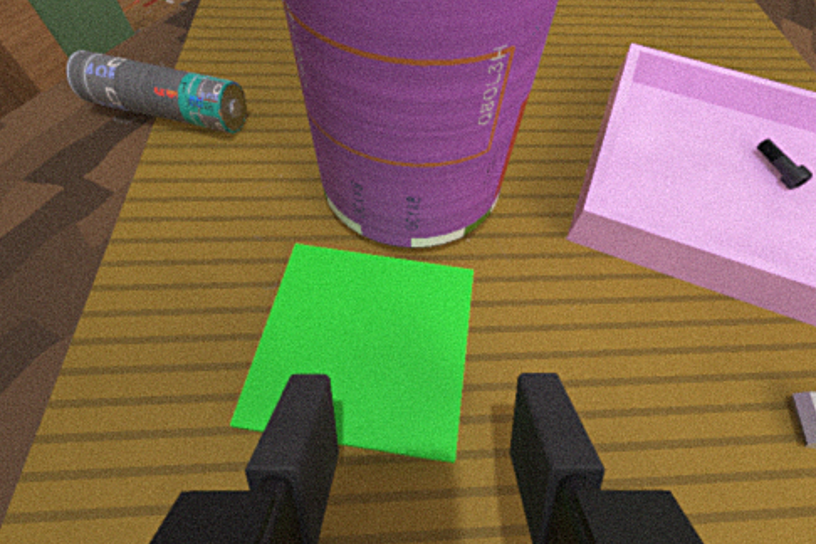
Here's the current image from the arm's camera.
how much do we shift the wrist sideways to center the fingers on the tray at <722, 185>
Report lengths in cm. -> 13.1 right
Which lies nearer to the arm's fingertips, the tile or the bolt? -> tile
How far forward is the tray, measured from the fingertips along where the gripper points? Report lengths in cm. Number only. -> 10.3
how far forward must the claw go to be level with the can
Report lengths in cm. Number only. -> 2.8
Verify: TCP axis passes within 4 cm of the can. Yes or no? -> no
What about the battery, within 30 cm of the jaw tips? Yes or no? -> yes
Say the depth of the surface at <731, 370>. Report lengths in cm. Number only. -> 14.4
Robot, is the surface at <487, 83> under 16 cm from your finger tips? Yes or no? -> yes
